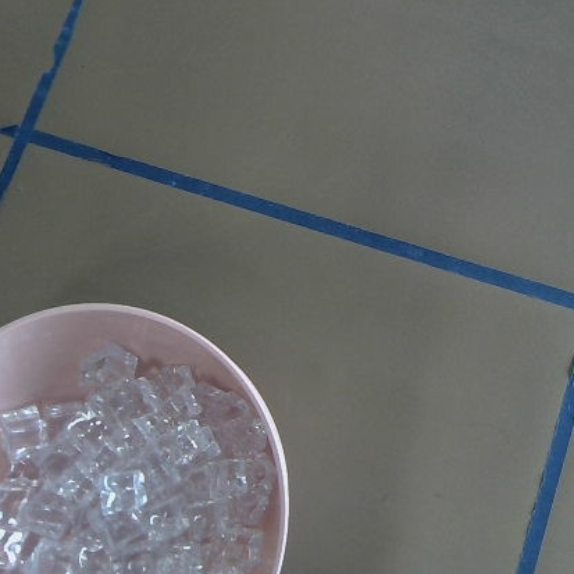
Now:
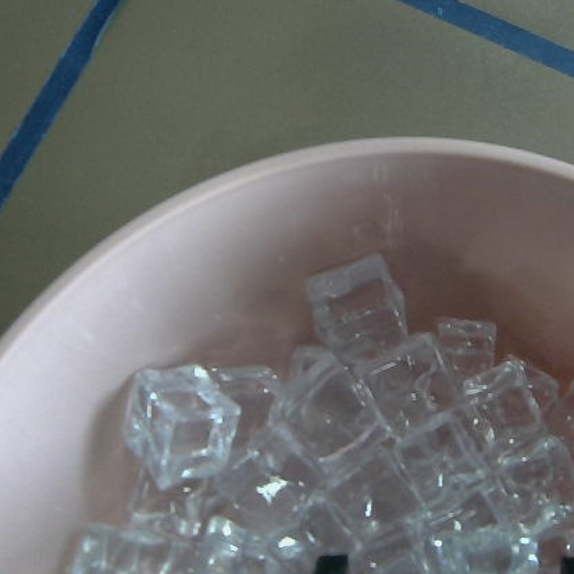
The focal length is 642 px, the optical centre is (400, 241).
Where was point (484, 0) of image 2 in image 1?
[200, 172]
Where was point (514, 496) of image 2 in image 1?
[178, 454]
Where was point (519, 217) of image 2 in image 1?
[145, 325]
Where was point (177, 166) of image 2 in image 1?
[36, 295]
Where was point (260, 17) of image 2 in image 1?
[74, 202]
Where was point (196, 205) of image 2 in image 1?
out of view
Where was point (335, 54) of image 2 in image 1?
[117, 218]
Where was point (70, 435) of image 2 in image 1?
out of view
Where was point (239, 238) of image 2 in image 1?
[23, 350]
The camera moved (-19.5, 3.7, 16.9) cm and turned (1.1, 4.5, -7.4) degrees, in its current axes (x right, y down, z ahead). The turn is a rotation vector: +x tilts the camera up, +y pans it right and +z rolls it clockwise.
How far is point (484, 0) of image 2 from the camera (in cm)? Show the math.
In image 1: (200, 172)
Lens distortion: small
Corrected for the turn = (200, 172) rotated by (-1.1, -4.5, 7.4) degrees = (154, 154)
Parallax in x = 154 − 484 = -330 px
Pixels from centre = 154 − 400 = -246 px
Depth = (focal length × move right − pixels from centre × move ahead) / parallax = (642 × (-19.5) − (-246) × 16.9) / (-330) = (-12519 − (-4157.4)) / (-330) = -8361.6 / (-330) = 25.3 cm
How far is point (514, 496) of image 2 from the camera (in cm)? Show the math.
In image 1: (178, 454)
Lens distortion: small
Corrected for the turn = (178, 454) rotated by (-1.1, -4.5, 7.4) degrees = (91, 440)
Parallax in x = 91 − 514 = -423 px
Pixels from centre = 91 − 400 = -309 px
Depth = (focal length × move right − pixels from centre × move ahead) / parallax = (642 × (-19.5) − (-309) × 16.9) / (-423) = (-12519 − (-5222.1)) / (-423) = -7296.9 / (-423) = 17.3 cm
